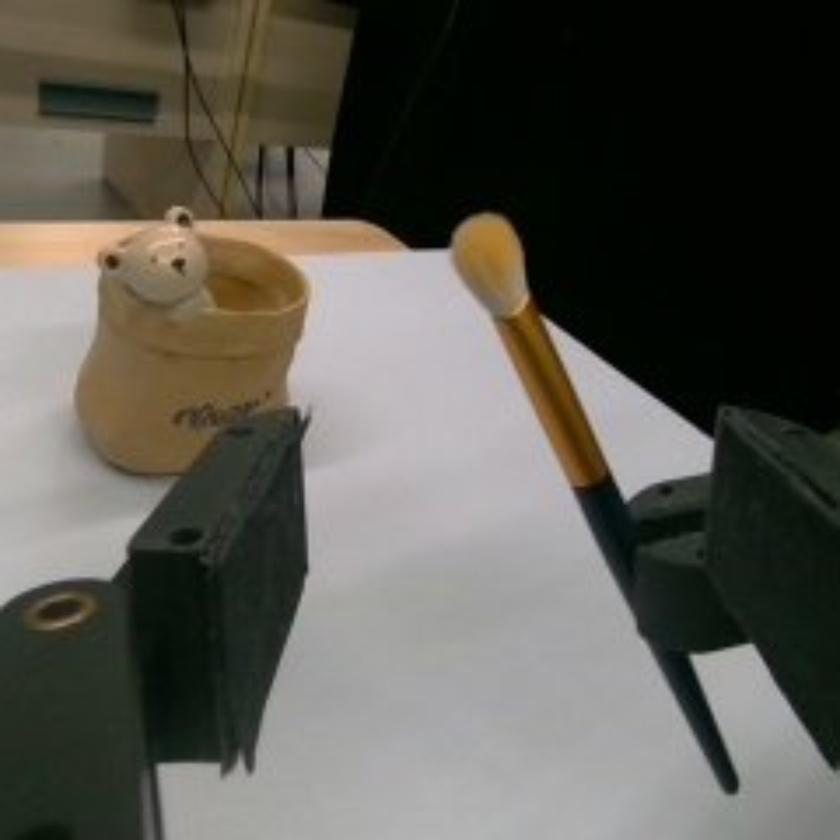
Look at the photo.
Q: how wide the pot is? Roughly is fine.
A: My estimate is 7 cm.
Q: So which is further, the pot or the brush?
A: The pot.
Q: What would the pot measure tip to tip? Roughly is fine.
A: Approximately 10 cm.
